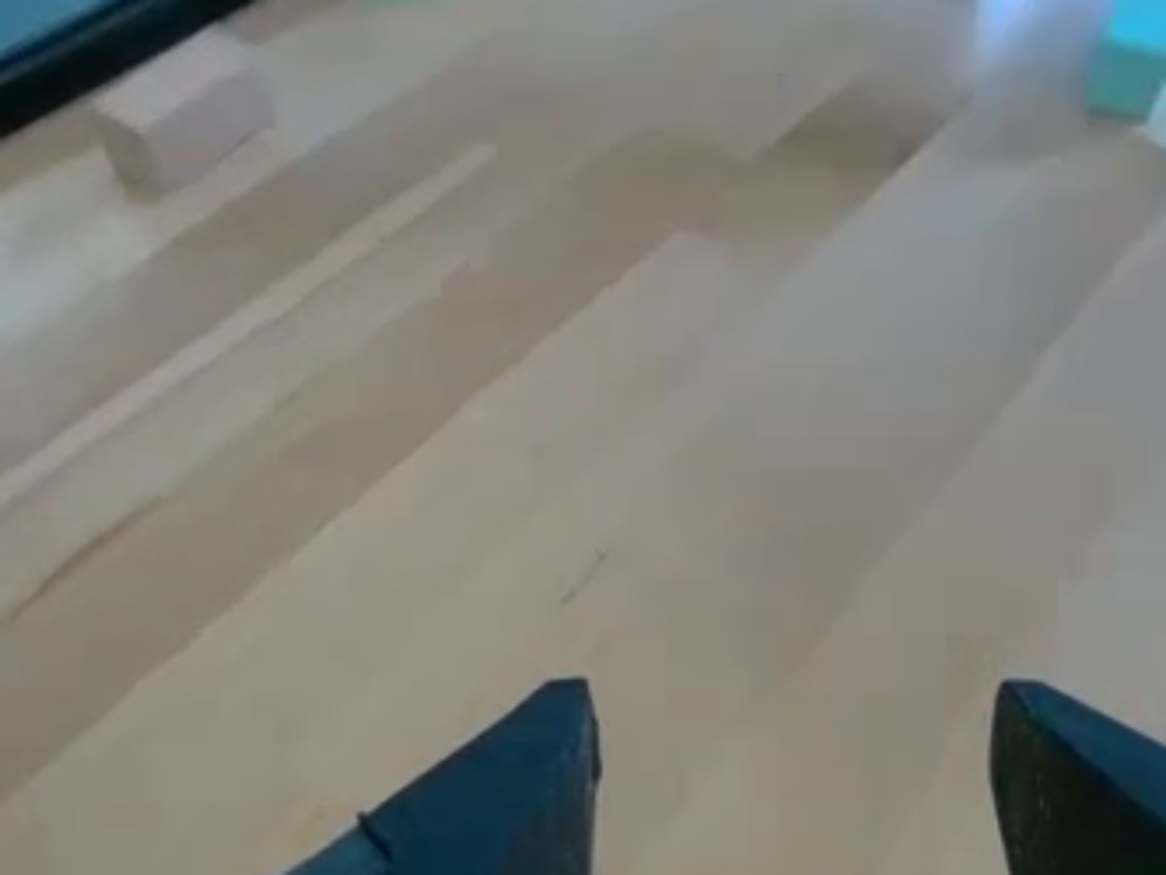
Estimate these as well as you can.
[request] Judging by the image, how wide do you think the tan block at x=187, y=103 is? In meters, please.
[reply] The true width of the tan block at x=187, y=103 is 0.043 m.
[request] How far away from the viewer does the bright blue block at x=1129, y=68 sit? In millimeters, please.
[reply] The bright blue block at x=1129, y=68 lies at roughly 478 mm from the camera.
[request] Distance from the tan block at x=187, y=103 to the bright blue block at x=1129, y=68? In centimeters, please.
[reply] Between the bright blue block at x=1129, y=68 and the tan block at x=187, y=103, the distance is 38.3 cm.
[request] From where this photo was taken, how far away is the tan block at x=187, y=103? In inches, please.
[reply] The camera is separated from the tan block at x=187, y=103 by 16.8 in.
